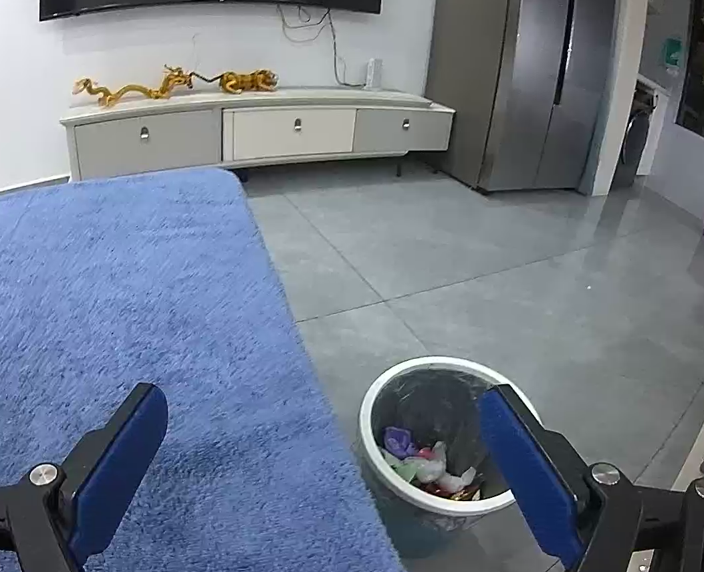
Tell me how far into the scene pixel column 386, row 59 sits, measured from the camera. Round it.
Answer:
Roughly 196 centimeters.
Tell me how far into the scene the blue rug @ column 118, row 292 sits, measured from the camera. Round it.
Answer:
Roughly 31 centimeters.
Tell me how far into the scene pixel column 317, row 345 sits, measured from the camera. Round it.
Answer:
Roughly 98 centimeters.
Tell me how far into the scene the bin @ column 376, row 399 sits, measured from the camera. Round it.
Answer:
Roughly 52 centimeters.
